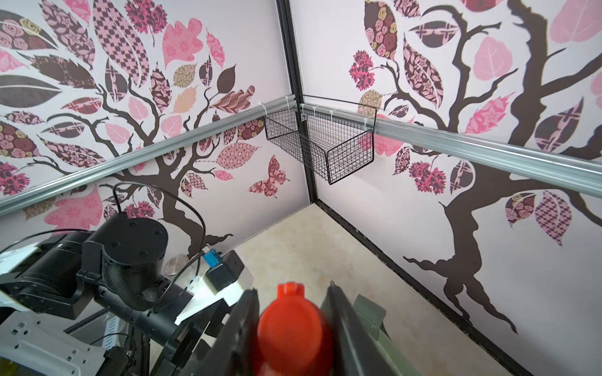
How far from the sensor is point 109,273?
8.66 inches

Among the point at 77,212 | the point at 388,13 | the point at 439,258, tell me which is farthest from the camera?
the point at 77,212

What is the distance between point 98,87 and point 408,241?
0.906 meters

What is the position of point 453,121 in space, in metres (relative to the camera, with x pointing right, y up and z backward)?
(0.299, 0.103, -0.392)

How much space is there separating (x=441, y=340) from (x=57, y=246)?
0.734 meters

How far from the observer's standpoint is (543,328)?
1.316 feet

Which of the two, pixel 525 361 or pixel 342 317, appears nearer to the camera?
pixel 342 317

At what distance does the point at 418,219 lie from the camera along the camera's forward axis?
0.557 m

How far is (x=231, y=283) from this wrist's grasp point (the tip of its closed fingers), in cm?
17.0

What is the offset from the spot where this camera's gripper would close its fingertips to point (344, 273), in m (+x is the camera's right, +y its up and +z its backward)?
(0.162, -0.226, -0.582)

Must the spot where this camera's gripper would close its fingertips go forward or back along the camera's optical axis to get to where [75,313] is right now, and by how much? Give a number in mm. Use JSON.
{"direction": "forward", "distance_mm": 144}

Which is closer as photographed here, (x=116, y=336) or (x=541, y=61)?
(x=541, y=61)

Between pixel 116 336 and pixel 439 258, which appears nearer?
pixel 439 258

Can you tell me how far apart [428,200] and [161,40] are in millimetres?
778

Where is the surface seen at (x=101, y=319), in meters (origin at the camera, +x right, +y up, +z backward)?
(-0.634, -0.428, -0.696)

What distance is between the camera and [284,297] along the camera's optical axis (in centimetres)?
8.0

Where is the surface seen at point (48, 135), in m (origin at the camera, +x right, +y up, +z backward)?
(-0.593, 0.101, -0.510)

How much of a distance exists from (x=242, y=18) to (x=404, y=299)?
88.2 cm

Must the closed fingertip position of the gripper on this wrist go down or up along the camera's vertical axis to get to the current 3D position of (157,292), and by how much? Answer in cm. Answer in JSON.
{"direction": "down", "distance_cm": 7.8}

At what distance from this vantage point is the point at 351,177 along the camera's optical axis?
73.7 centimetres

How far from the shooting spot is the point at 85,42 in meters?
0.483

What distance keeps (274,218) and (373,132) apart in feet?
1.961

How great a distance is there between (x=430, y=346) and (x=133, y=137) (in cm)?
91.1

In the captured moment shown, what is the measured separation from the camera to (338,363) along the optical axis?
6.5cm

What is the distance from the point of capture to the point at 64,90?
494mm

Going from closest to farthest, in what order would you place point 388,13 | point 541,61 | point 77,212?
point 541,61 → point 388,13 → point 77,212

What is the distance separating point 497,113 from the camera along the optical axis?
13.17 inches
